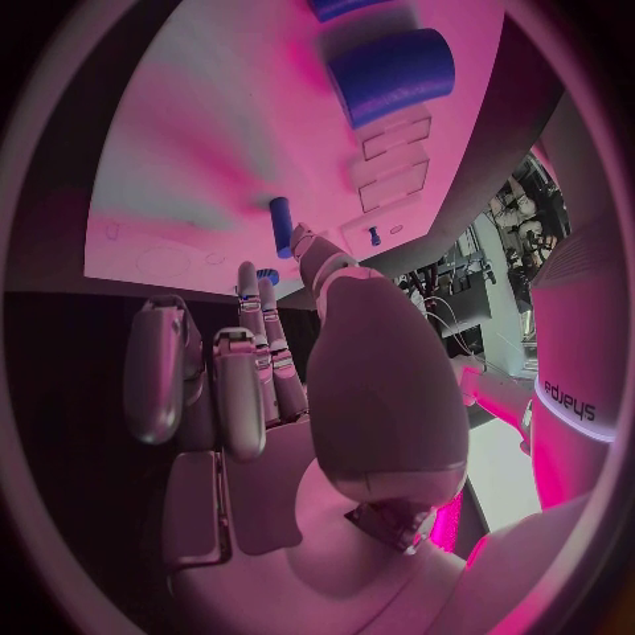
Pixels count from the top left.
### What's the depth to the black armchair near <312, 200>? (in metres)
not in the image

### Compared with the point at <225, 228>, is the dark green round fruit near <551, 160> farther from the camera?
not in the image

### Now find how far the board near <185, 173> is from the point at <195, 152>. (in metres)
0.017 metres

